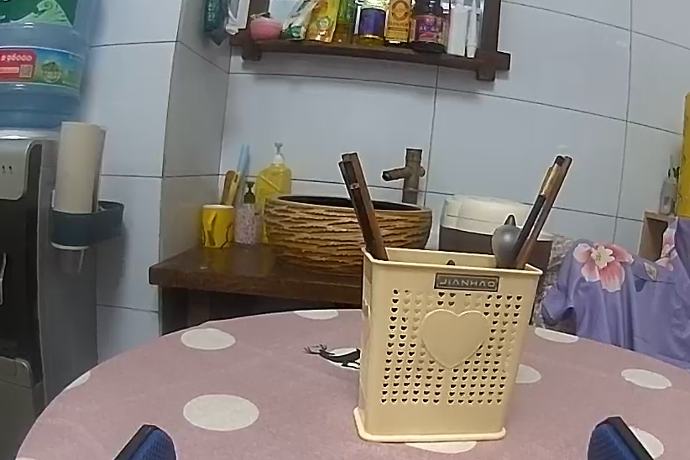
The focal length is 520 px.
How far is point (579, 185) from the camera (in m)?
1.43
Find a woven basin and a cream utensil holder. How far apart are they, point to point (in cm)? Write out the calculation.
Woven basin: at (317, 232), depth ~ 102.7 cm
Cream utensil holder: at (443, 319), depth ~ 40.2 cm
Difference in the image plane ~ 21.6 cm
Depth difference = 102.7 - 40.2 = 62.5 cm
Straight-line distance = sqrt(difference in the image plane**2 + depth difference**2) = sqrt(21.6**2 + 62.5**2) = 66.1 cm
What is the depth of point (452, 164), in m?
1.42
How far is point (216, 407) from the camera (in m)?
0.45
